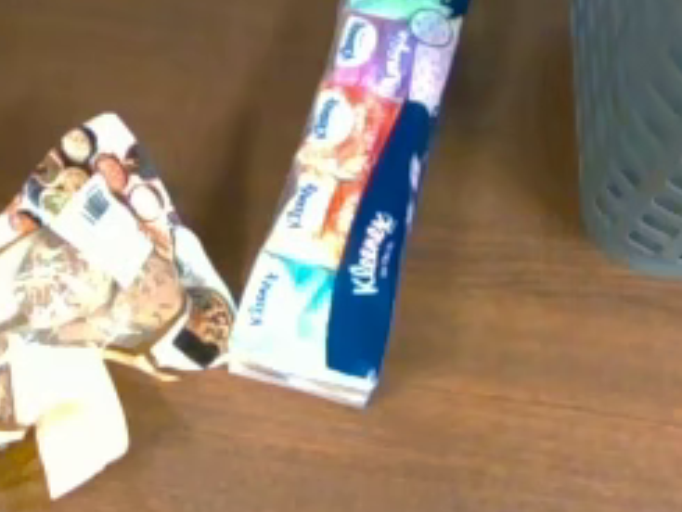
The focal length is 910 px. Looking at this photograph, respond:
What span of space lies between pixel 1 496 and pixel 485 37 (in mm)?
396

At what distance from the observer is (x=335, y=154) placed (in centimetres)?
47.6

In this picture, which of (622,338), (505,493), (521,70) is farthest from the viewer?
(521,70)

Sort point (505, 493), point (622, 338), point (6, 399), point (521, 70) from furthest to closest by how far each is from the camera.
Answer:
point (521, 70), point (622, 338), point (505, 493), point (6, 399)

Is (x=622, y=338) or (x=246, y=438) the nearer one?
(x=246, y=438)

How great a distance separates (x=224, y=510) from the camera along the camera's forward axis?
456 mm

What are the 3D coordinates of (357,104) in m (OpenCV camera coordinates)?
(0.008, -0.083, 0.488)

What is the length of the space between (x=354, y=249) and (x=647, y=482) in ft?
0.62

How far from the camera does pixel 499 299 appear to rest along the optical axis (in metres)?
0.51

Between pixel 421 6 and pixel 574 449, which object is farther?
pixel 421 6

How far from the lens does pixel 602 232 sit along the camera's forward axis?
50.9 centimetres

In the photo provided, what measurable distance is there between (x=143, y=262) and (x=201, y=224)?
0.07 meters

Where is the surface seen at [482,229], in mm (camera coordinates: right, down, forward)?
(81, -16, 529)

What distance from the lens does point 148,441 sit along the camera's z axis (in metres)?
0.47

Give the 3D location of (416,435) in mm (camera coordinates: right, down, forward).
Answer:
(38, 92, 479)

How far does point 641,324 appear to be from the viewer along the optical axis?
1.680ft

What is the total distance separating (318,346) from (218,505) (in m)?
0.10

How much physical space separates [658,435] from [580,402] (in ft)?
0.14

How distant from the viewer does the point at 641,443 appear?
48.5cm

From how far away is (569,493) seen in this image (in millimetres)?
472

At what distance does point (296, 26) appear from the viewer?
58.2cm

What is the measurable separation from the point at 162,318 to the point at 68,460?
84mm

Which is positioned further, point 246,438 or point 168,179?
point 168,179
